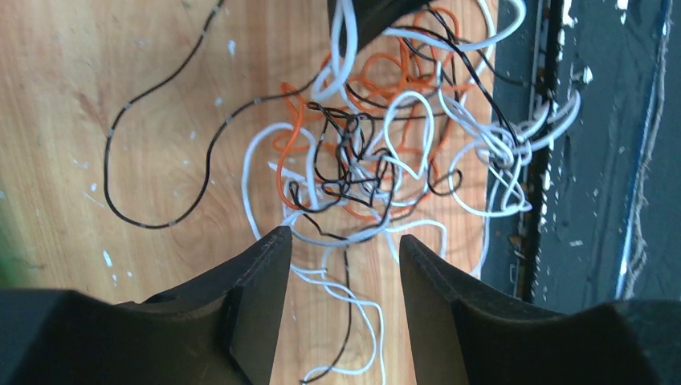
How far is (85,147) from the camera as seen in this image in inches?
6.48

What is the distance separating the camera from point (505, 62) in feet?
0.640

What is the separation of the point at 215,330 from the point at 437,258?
7.1 centimetres

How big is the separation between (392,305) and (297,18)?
169 mm

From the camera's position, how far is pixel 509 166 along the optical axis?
0.677 feet

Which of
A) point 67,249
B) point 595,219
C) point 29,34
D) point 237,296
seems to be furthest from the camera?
point 595,219

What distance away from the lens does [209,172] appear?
0.177m

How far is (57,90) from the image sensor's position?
0.516ft

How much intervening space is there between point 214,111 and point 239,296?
119 millimetres

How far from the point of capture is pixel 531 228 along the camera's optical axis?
8.82 inches

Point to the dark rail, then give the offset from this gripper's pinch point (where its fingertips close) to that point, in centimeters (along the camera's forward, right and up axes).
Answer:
(578, 200), offset (6.9, 14.8, 1.5)

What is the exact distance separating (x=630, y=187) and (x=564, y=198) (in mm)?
45

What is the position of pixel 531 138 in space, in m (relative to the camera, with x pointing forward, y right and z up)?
(0.209, 0.112, 0.035)

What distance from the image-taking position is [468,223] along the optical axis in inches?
8.22

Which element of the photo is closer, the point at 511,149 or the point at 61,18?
the point at 61,18

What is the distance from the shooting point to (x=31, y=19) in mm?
150

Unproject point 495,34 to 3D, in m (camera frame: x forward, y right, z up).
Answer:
(0.184, 0.080, 0.086)

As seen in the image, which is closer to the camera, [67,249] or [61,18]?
[61,18]
